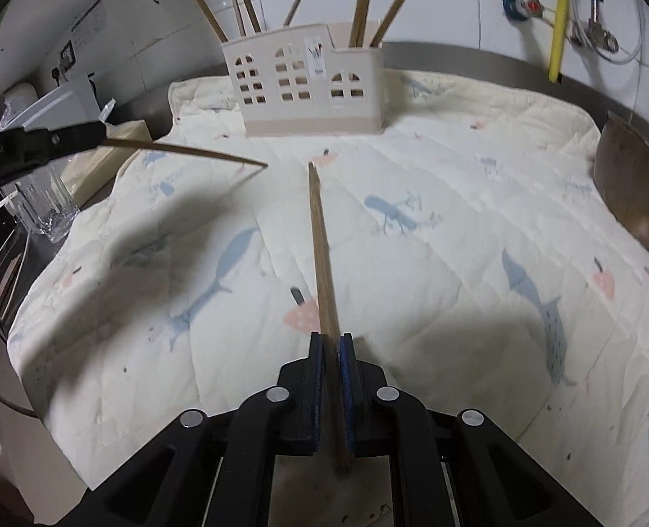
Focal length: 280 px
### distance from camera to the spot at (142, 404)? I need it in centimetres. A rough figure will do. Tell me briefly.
The depth of the spot at (142, 404) is 11 centimetres.

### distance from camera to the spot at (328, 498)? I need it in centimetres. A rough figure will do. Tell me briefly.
The depth of the spot at (328, 498) is 8 centimetres.

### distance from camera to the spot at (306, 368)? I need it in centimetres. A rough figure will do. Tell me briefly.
The depth of the spot at (306, 368) is 9 centimetres.

